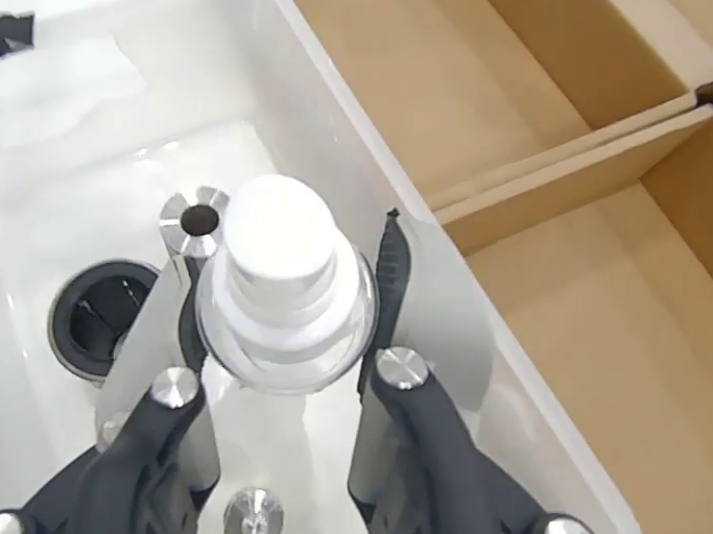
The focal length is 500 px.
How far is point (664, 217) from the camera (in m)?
0.321
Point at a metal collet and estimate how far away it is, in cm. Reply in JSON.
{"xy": [193, 217], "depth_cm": 23.7}
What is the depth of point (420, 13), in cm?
37.2
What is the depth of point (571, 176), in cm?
25.6
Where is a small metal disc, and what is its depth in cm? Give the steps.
Pixel: (254, 518)
Edges: (223, 523), (283, 523)
Apparent size = 283 - 223 = 60 px
True size ≈ 2.8 cm
Distance = focal length · true size / apparent size = 500 · 2.8 / 60 = 23.3 cm
